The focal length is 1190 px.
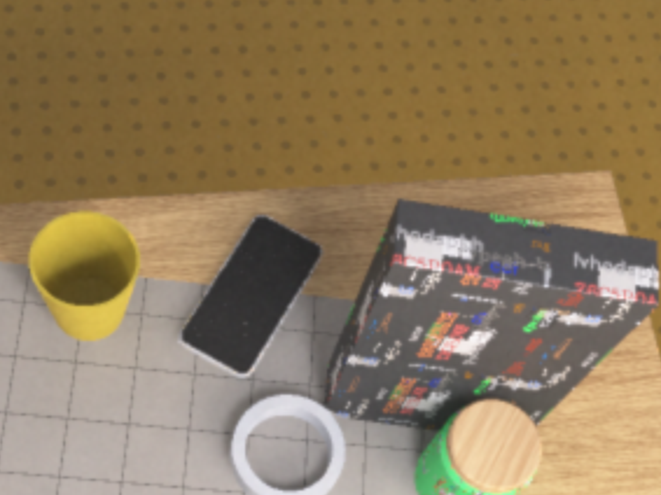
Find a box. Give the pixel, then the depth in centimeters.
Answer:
[484, 314], 83.2 centimeters

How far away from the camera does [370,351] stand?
2.989ft

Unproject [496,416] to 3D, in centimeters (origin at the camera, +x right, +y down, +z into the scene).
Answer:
(13.3, 13.6, 94.5)

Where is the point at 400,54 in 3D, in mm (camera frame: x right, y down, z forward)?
(117, -319, 2004)

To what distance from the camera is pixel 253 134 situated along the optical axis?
6.202ft

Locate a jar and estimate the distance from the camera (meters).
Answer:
[477,463], 0.925 meters

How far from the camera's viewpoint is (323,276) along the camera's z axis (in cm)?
111.2

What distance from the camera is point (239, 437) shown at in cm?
100.4

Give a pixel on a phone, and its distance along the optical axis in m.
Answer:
(251, 297), 1.082 m

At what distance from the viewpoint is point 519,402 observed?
0.978 metres

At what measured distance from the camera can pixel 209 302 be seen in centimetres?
107.4

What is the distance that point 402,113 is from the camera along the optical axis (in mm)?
1952

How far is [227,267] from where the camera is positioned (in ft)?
3.583
